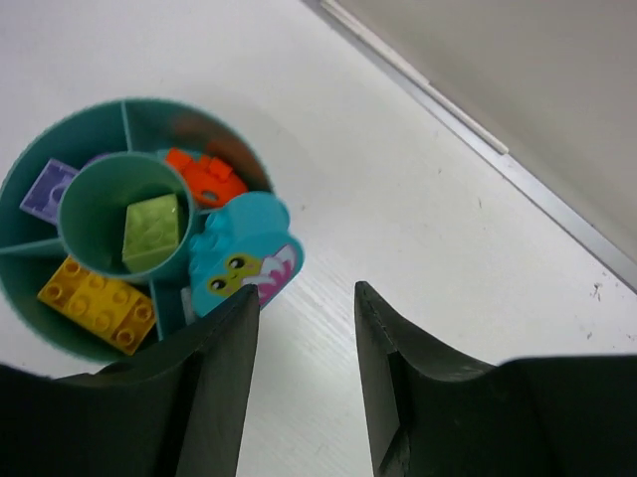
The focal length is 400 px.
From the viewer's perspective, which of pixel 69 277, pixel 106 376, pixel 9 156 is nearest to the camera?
pixel 106 376

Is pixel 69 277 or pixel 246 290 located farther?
pixel 69 277

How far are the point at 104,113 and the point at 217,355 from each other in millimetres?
201

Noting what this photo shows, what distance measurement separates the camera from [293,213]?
321 mm

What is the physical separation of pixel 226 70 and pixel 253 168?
0.477 feet

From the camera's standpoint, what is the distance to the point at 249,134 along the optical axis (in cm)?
32.7

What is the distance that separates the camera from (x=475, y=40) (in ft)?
1.021

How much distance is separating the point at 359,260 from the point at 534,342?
0.547 ft

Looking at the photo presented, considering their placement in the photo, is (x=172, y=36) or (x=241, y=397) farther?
(x=172, y=36)

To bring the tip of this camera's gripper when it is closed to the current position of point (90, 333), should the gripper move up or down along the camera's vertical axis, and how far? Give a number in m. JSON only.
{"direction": "down", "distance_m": 0.034}

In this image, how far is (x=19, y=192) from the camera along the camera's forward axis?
0.213 m

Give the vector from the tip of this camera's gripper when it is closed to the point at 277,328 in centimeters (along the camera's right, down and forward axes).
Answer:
(-2.8, 4.8, 15.4)

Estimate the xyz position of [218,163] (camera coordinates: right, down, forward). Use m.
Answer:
(-0.070, -0.054, 0.271)

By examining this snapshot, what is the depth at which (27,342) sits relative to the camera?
275 millimetres

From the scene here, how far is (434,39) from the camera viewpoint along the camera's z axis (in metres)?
0.340

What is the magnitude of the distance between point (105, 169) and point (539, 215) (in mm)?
347

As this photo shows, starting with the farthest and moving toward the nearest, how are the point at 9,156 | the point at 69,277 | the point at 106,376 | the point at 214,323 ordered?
1. the point at 9,156
2. the point at 69,277
3. the point at 214,323
4. the point at 106,376

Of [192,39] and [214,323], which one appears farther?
[192,39]

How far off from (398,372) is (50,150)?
0.781 ft

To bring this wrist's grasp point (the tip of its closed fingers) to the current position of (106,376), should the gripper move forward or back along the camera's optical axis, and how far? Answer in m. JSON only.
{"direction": "back", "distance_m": 0.083}

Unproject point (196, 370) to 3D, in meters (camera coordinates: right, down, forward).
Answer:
(-0.023, 0.024, 0.073)

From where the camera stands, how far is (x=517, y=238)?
1.139 ft

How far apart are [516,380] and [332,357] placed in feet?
0.931

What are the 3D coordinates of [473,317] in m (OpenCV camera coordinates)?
(0.128, 0.064, 0.328)

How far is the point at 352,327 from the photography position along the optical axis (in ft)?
1.022

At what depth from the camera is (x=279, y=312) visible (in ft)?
1.001

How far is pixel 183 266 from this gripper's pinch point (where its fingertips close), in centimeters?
8.7
